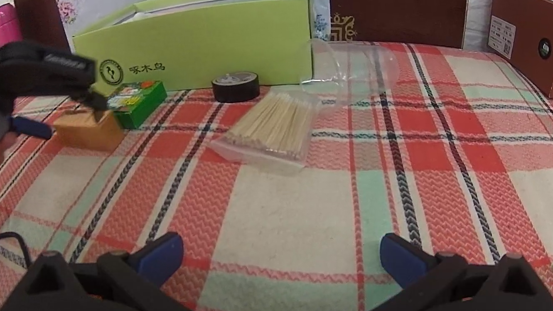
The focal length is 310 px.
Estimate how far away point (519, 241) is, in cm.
14.4
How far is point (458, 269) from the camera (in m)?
0.075
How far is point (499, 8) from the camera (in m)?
0.329
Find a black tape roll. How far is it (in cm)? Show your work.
Location: (236, 85)
Opposite edges: (212, 90), (259, 84)
Span in pixels = sqrt((259 - 212)**2 + (90 - 84)**2) = 47 px
Physical span ~ 4.5 cm
Distance from the camera = focal length * physical span / span in pixels = 310 * 4.5 / 47 = 29.7 cm
